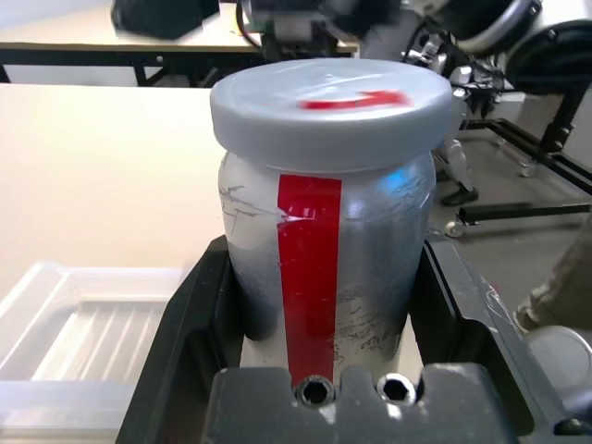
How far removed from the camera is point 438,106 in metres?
0.074

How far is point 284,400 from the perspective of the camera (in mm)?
65

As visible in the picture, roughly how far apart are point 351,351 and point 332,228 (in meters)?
0.039

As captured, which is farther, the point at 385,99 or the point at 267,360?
the point at 267,360

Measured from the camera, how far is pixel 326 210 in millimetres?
77

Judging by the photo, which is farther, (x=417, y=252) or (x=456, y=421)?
(x=417, y=252)

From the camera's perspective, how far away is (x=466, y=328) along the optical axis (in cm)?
8.2

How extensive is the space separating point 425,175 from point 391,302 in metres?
0.034

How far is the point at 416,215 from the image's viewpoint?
8.5cm

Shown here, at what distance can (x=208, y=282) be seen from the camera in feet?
0.320

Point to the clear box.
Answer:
(80,315)

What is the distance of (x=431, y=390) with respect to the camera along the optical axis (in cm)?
6.5

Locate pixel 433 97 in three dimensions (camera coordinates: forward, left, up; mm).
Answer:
(75, -28, 26)

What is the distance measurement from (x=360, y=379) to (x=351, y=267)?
25 millimetres

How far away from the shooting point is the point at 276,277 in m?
0.089

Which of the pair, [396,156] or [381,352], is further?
[381,352]

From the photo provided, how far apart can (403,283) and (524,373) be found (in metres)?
0.033

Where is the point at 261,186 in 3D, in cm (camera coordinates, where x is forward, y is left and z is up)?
(7.9, 0.8, 0.8)
